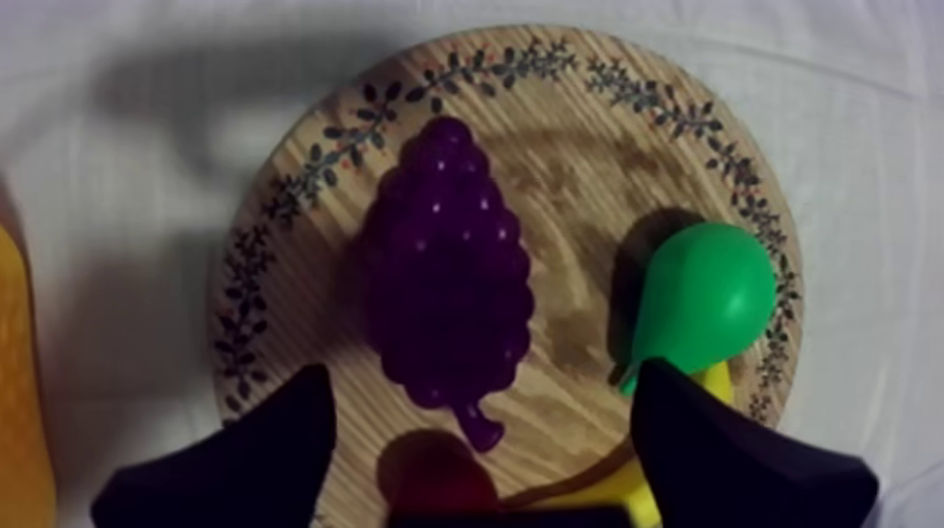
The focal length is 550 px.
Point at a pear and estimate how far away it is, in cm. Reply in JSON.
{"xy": [708, 295], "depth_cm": 22.3}
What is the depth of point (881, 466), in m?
0.356
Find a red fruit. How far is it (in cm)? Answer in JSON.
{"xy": [434, 483], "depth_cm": 23.0}
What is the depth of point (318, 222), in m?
0.233
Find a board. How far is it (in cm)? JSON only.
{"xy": [590, 139], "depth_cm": 25.6}
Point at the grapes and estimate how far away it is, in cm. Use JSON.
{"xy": [450, 267], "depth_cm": 20.7}
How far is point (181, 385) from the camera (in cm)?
23.6
